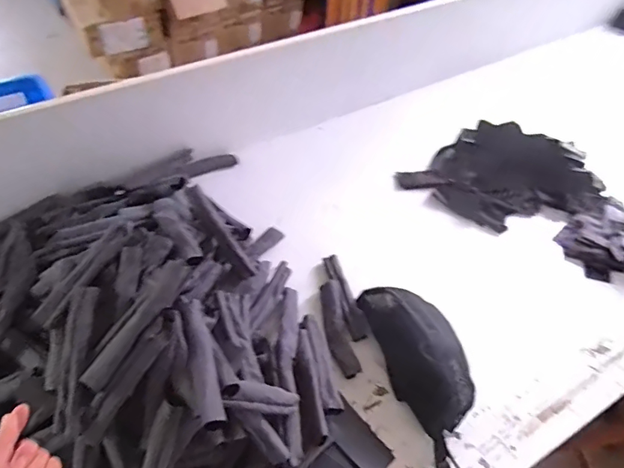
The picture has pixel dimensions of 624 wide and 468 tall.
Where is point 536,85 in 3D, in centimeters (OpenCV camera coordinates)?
(70.0, -46.8, 156.3)

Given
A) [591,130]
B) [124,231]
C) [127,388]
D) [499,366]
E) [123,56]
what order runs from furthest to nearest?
[123,56] > [591,130] > [499,366] > [124,231] > [127,388]

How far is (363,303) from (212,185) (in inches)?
17.29

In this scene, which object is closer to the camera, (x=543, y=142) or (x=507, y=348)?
(x=507, y=348)

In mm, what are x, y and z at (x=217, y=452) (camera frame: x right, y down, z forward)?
(-136, 311, 643)

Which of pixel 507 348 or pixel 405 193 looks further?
pixel 405 193

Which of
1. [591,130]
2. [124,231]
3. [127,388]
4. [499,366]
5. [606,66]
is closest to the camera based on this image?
[127,388]

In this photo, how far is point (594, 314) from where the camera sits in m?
0.99

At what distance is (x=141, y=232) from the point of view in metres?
0.69

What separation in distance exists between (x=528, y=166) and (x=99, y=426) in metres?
1.09

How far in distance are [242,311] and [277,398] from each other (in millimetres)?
159

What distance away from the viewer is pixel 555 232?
112.0 centimetres

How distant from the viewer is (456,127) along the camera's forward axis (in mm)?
1312

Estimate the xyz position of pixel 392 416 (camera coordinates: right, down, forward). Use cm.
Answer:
(13.4, 31.0, 79.4)

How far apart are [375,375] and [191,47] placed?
2.31 meters

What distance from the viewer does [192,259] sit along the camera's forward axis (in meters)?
0.68

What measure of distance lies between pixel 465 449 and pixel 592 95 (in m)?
1.27

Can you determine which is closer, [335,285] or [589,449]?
[335,285]

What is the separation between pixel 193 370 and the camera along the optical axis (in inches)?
23.38

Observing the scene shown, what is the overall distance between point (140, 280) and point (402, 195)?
687mm

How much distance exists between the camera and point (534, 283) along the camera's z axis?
3.379 feet

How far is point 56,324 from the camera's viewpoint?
603 mm

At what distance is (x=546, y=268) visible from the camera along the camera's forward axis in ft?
3.47
